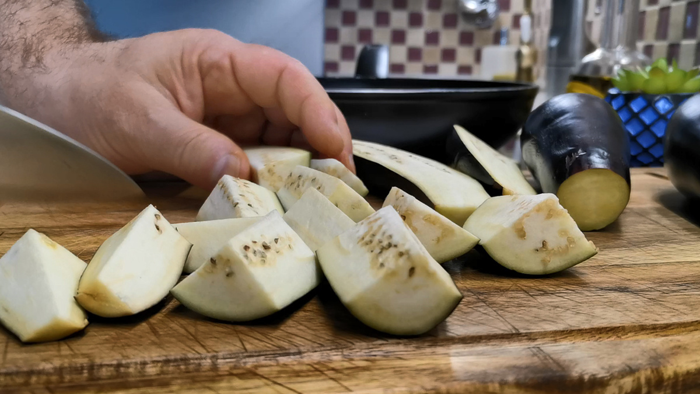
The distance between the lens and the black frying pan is 88 centimeters.
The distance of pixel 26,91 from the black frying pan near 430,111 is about 46 centimeters.
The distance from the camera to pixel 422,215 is 61 centimeters.
